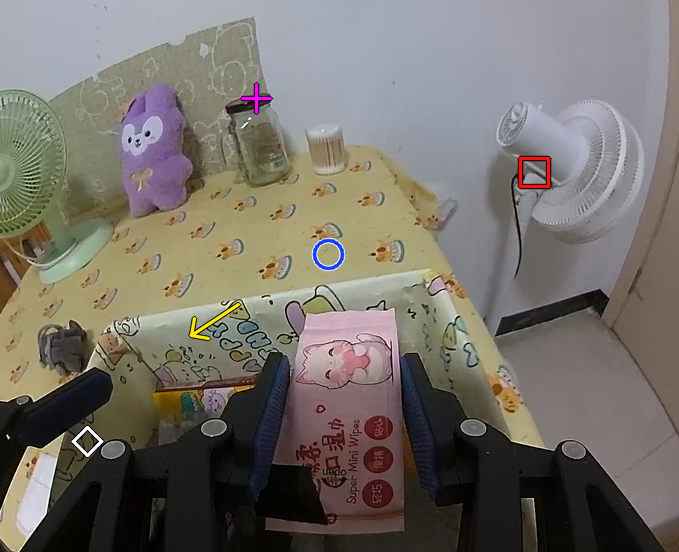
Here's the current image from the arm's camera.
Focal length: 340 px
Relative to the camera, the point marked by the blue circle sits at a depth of 358mm.
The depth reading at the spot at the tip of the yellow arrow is 173mm.
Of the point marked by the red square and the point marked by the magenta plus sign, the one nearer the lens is the point marked by the magenta plus sign.
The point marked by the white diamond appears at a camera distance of 122mm.
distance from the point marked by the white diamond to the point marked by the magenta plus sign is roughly 473mm
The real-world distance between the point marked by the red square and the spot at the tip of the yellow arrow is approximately 596mm.
